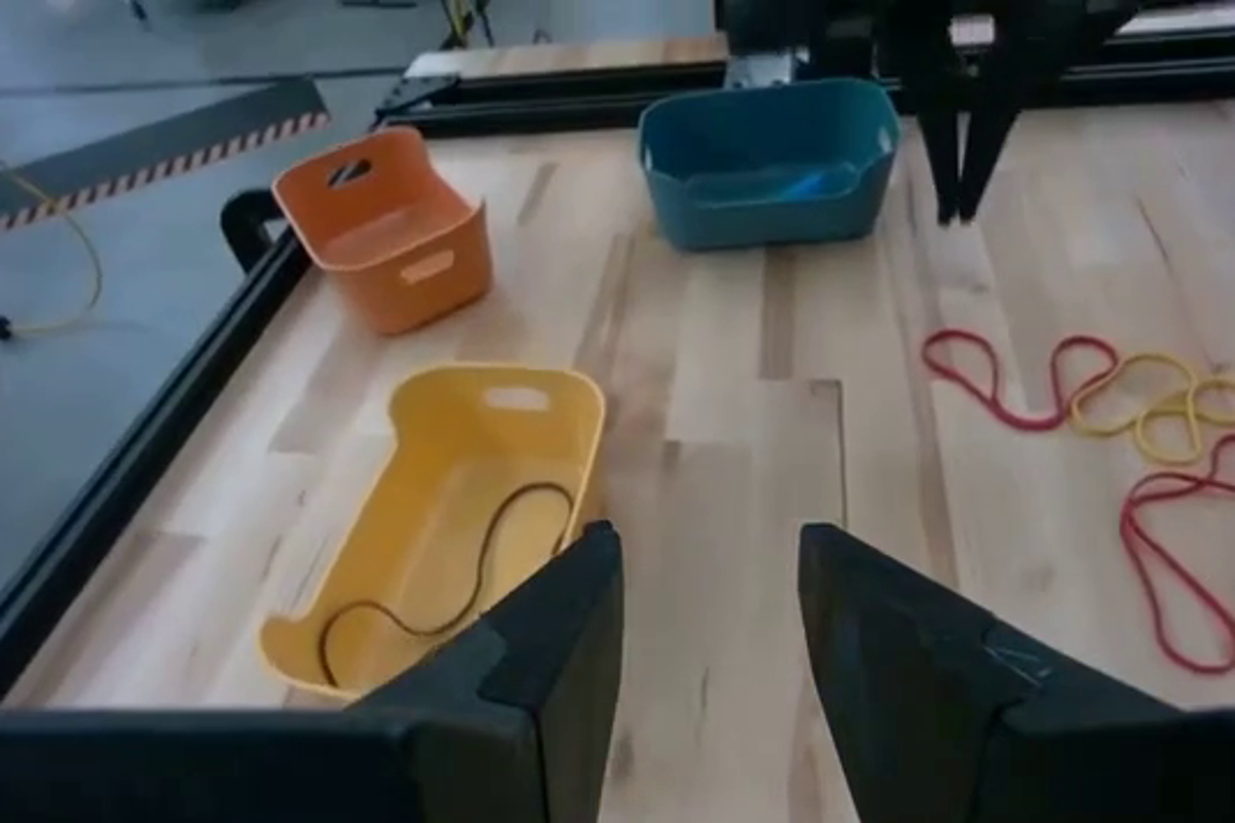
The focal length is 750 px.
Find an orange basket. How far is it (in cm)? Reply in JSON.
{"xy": [431, 276], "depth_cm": 43.5}
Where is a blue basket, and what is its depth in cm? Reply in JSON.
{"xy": [768, 158], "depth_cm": 51.3}
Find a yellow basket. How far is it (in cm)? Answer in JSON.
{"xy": [496, 426], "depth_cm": 36.1}
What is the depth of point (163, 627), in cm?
33.9
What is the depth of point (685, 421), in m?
0.382
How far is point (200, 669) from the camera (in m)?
0.322
